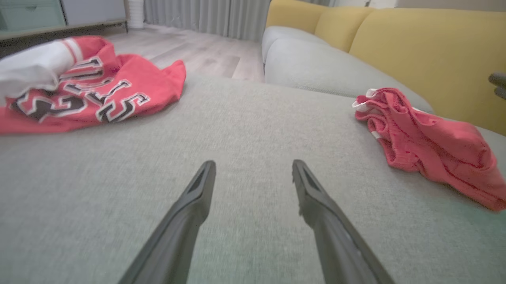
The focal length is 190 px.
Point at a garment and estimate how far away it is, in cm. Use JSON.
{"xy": [435, 146], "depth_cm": 21.4}
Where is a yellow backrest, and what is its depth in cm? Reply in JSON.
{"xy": [436, 47], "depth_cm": 74.1}
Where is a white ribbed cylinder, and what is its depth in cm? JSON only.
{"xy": [136, 17], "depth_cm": 254.1}
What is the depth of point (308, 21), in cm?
241.9
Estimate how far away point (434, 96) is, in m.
0.718
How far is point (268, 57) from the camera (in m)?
1.347
